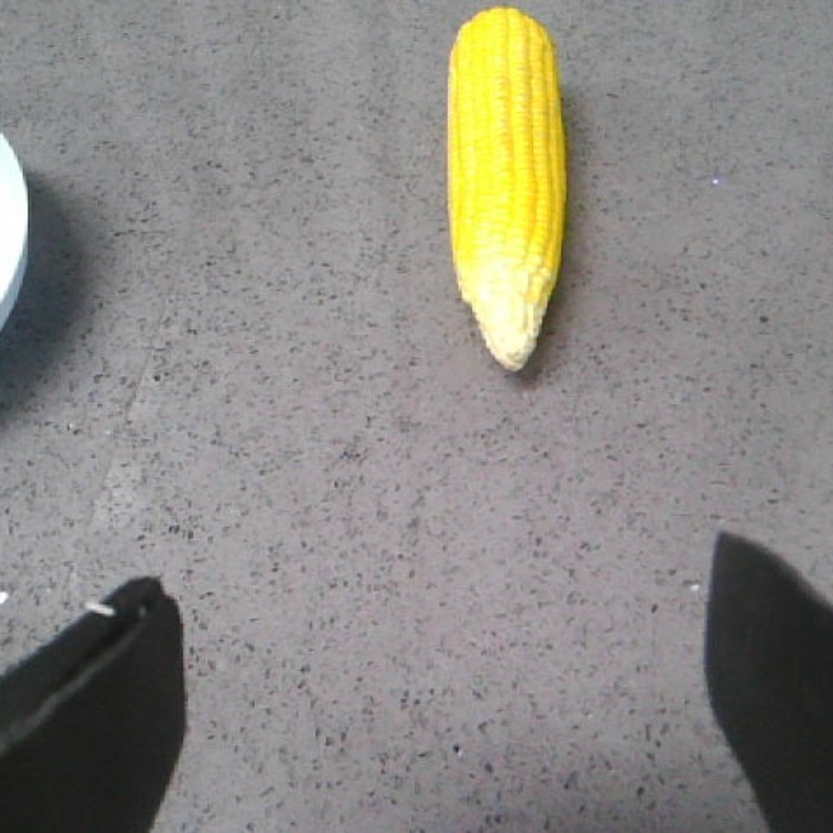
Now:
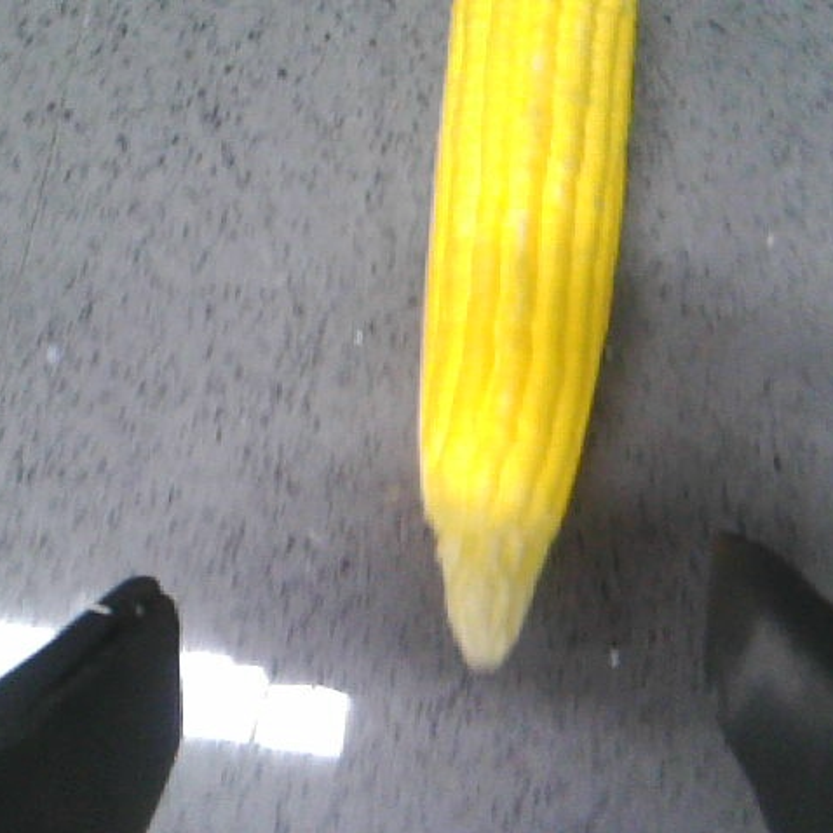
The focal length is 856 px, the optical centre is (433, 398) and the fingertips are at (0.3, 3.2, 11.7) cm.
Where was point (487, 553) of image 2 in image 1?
[505, 283]
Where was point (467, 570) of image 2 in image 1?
[494, 298]
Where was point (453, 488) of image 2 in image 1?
[478, 253]
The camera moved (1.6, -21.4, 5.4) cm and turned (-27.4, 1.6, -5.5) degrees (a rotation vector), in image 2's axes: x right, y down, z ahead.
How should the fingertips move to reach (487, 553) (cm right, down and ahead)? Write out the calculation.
Match in image 1: (505, 283)
Lens distortion: small
Without the rotation = (505, 283) rotated by (27.4, -1.6, 5.5) degrees = (529, -192)
Parallax in y = -192 - 553 = -745 px
Pixels from centre = -192 - 398 = -590 px
Depth = (focal length * move down - pixels from centre * move ahead) / parallax = (856 * (-21.4) - (-590) * 5.4) / (-745) = (-18318.4 - (-3186)) / (-745) = -15132.4 / (-745) = 20.3 cm
Right of the camera = (x - centre x) * depth / focal length = (487 - 433) * 20.3 / 856 = 1.3 cm
Down from the camera = (y - centre y) * depth / focal length = (553 - 398) * 20.3 / 856 = 3.7 cm
Offset = (right, down, depth) - fingertips = (1.3, 3.7, 20.3) - (0.3, 3.2, 11.7) = (1.0, 0.5, 8.6) cm
Would closing now pinch that exact spot? no
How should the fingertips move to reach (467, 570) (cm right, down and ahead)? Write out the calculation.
Match in image 1: (494, 298)
Lens distortion: small
Without the rotation = (494, 298) rotated by (27.4, -1.6, 5.5) degrees = (513, -172)
Parallax in y = -172 - 570 = -742 px
Pixels from centre = -172 - 398 = -570 px
Depth = (focal length * move down - pixels from centre * move ahead) / parallax = (856 * (-21.4) - (-570) * 5.4) / (-742) = (-18318.4 - (-3078)) / (-742) = -15240.4 / (-742) = 20.5 cm
Right of the camera = (x - centre x) * depth / focal length = (467 - 433) * 20.5 / 856 = 0.8 cm
Down from the camera = (y - centre y) * depth / focal length = (570 - 398) * 20.5 / 856 = 4.1 cm
Offset = (right, down, depth) - fingertips = (0.8, 4.1, 20.5) - (0.3, 3.2, 11.7) = (0.5, 0.9, 8.8) cm
Would closing now pinch that exact spot? no
